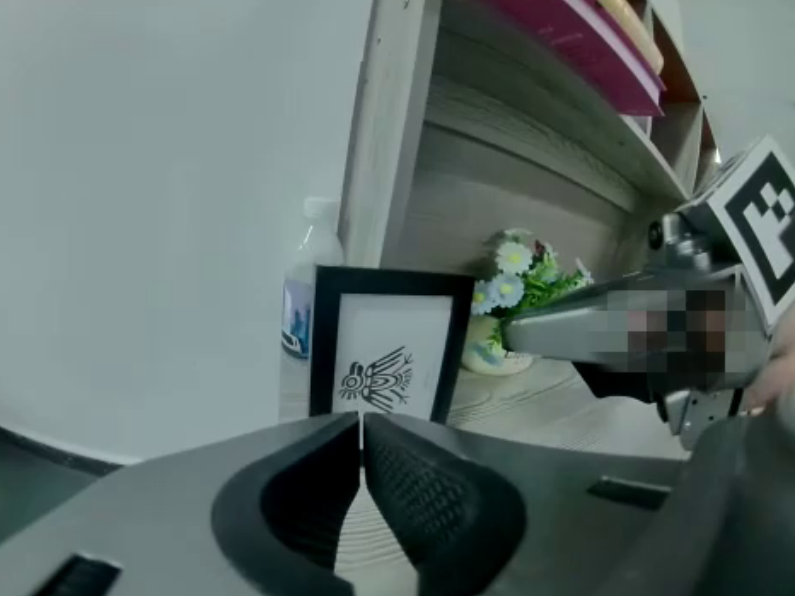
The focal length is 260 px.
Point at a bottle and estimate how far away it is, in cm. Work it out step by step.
Location: (319, 248)
Edges: (293, 354), (331, 200)
Apparent size = sqrt((331 - 293)**2 + (354 - 200)**2) = 159 px
Actual size ~ 16.6 cm
Distance from the camera = focal length * actual size / apparent size = 260 * 16.6 / 159 = 27.1 cm
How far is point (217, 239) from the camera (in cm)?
25.9
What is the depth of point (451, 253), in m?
0.337
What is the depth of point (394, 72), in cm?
14.9
